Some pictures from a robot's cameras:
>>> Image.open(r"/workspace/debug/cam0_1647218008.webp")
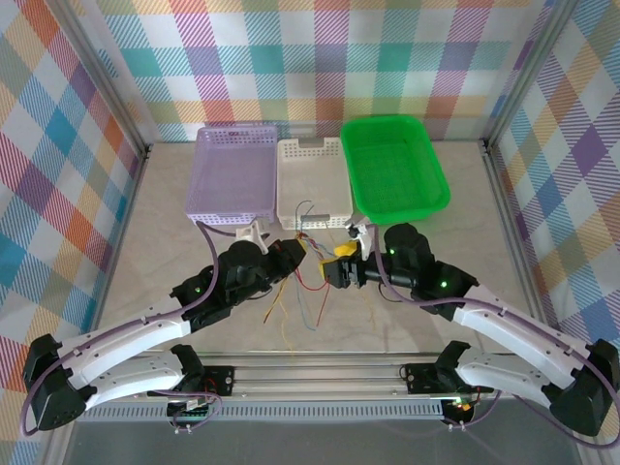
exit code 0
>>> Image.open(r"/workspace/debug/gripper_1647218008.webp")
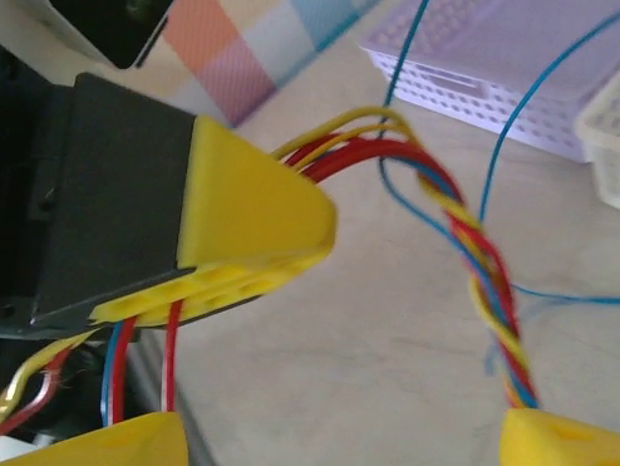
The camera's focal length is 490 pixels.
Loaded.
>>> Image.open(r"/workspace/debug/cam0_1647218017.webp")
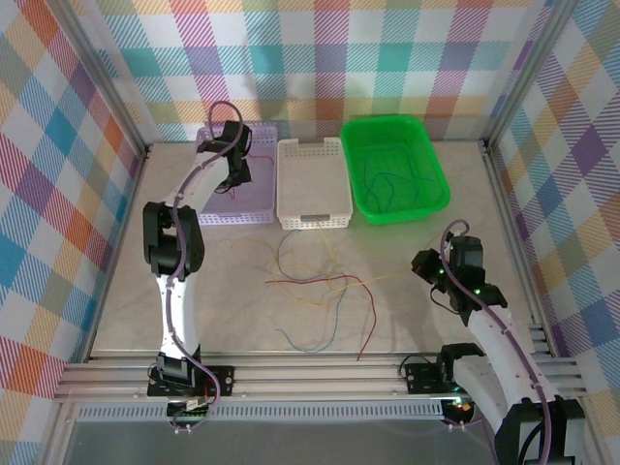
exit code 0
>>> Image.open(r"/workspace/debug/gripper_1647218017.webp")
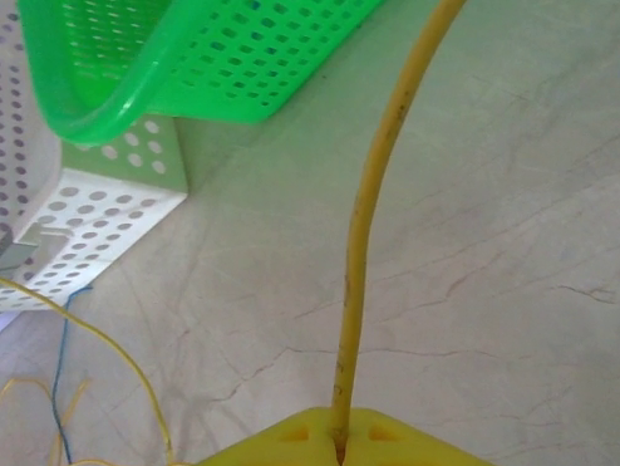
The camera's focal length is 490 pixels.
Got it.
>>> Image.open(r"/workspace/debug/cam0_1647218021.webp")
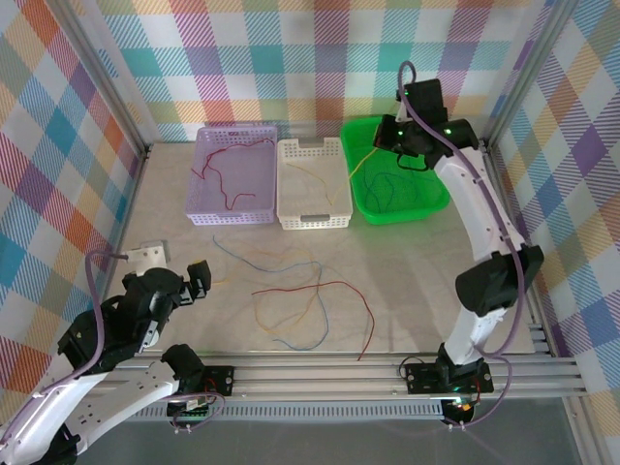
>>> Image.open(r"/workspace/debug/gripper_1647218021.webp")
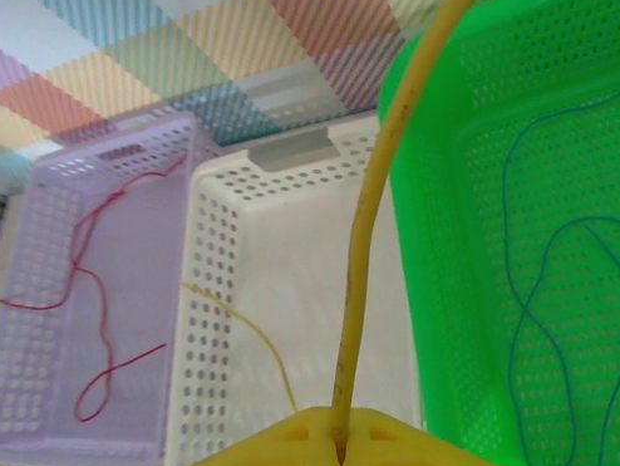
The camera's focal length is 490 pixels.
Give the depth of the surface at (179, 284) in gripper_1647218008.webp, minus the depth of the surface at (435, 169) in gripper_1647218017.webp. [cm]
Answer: -8.9 cm
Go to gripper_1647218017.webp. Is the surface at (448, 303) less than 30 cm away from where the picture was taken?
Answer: yes
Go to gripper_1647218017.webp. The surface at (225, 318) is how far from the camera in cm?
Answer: 27.8 cm
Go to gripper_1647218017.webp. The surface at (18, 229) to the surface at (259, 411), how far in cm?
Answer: 16.3 cm
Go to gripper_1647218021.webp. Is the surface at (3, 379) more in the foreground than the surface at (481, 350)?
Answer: no
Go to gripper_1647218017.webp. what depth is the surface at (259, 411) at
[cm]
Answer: 25.1 cm
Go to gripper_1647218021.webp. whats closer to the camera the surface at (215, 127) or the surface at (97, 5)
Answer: the surface at (97, 5)
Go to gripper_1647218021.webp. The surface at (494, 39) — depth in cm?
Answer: 37.5 cm
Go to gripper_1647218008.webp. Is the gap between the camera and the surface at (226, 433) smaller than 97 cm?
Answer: yes
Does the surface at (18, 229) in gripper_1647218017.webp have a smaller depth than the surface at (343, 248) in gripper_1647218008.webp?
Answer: yes
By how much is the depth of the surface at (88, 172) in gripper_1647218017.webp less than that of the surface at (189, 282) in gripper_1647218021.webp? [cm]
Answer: 18.4 cm
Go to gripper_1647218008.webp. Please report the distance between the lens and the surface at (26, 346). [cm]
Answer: 37.4 cm
